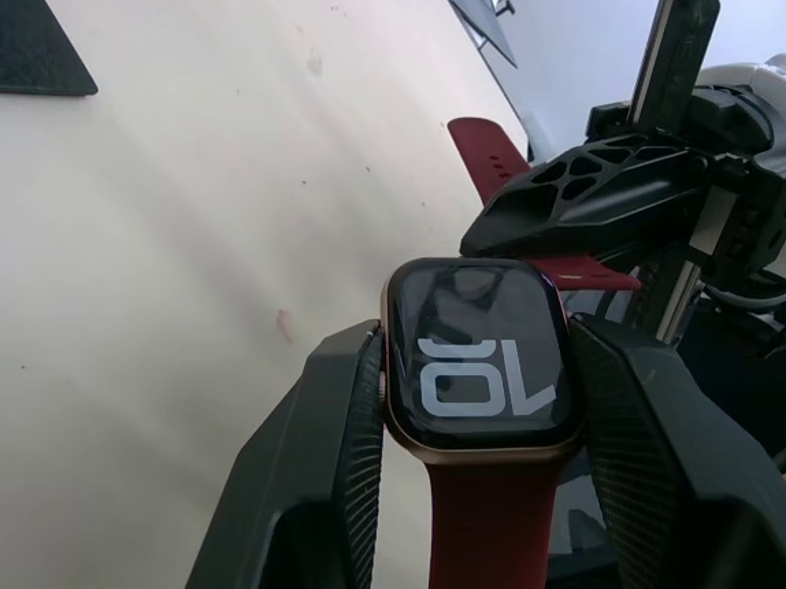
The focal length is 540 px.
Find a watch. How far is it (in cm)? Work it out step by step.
Location: (482, 395)
Edge pixels: (395, 437), (582, 432)
Apparent size = √((582 - 395)² + (437 - 432)²) = 187 px
Physical size ≈ 3.0 cm
Depth = focal length × physical size / apparent size = 540 × 3.0 / 187 = 8.7 cm
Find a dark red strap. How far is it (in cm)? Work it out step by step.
Location: (490, 511)
Edge pixels: (433, 536), (548, 536)
Apparent size = 548 - 433 = 115 px
Physical size ≈ 1.9 cm
Depth = focal length × physical size / apparent size = 540 × 1.9 / 115 = 8.9 cm
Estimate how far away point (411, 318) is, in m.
0.097
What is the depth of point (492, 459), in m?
0.084
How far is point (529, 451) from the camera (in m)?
0.083
